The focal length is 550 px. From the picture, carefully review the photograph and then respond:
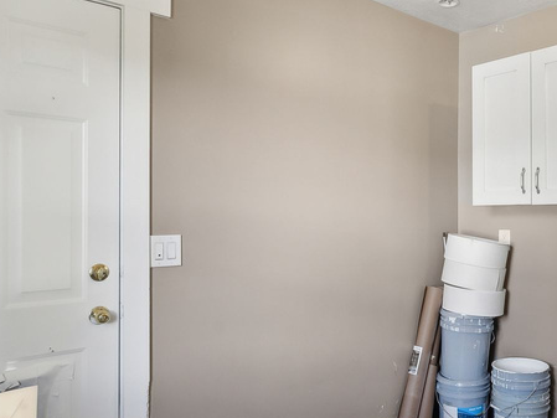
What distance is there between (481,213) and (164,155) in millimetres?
1895

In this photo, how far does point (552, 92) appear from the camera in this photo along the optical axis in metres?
2.55

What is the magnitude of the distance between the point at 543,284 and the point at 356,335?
3.56 ft

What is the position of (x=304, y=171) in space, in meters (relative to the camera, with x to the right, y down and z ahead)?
(0.15, -0.18, 2.72)

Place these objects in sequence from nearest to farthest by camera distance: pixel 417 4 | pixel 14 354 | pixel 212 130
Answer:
pixel 14 354 < pixel 212 130 < pixel 417 4

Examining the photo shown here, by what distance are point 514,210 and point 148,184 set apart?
1.98 m

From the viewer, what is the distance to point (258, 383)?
257cm

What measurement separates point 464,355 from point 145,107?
2.02 meters

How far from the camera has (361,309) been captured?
2924 millimetres

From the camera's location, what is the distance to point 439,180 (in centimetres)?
326

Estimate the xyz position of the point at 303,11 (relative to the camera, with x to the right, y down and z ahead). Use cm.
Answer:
(15, -96, 273)

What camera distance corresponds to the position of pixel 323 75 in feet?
9.15

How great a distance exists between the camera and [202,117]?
2440 millimetres

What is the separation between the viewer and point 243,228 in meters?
2.55

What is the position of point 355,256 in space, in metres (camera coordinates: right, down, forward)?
(0.43, 0.25, 2.91)

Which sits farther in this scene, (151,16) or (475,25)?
(475,25)

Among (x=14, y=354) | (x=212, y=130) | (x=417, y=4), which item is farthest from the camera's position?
(x=417, y=4)

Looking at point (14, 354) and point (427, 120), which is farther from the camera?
point (427, 120)

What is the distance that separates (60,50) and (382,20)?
1655 mm

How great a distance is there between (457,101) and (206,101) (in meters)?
1.70

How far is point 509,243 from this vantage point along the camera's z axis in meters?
3.01

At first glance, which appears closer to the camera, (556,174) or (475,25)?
(556,174)

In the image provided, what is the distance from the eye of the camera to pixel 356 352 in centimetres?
290
